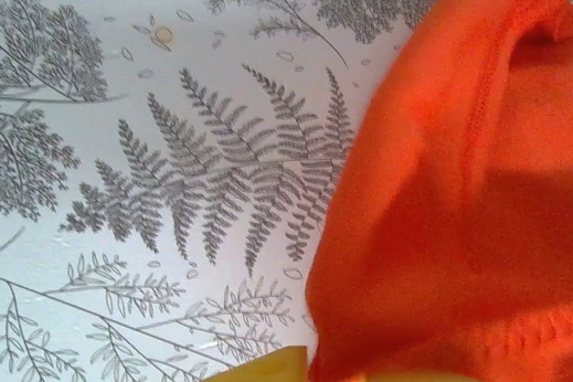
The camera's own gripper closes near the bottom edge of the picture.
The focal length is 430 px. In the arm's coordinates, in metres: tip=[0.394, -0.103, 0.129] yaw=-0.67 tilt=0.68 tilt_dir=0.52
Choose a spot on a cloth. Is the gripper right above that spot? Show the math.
Cloth: pixel (455, 190)
Where the gripper would land: (263, 322)
Gap right in the picture ≈ 0.084 m
Gap up in the picture ≈ 0.059 m
Picture right, in the arm's axes = (cos(yaw), sin(yaw)) = (cos(-0.67), sin(-0.67)) = (0.784, -0.621)
Picture up, in the arm's axes = (-sin(yaw), cos(yaw)) = (0.621, 0.784)
Move = gap right · picture right + gap up · picture up = 0.084 · (0.784, -0.621) + 0.059 · (0.621, 0.784) = (0.102, -0.006) m
Goal = tip + move = (0.394, -0.103) + (0.102, -0.006) = (0.496, -0.109) m
Distance to move = √(0.102² + (-0.006)²) = 0.102 m
Lined up (within 0.02 m)? 0.102 ≥ 0.02, so no
